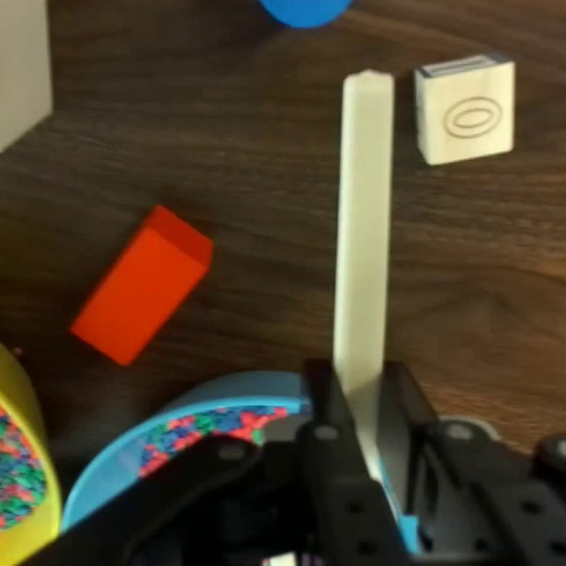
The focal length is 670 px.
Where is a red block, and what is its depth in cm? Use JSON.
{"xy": [161, 266], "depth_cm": 26.7}
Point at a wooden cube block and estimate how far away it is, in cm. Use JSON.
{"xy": [463, 85], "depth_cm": 23.0}
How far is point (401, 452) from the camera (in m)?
0.14
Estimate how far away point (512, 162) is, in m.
0.27
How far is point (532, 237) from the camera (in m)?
0.28
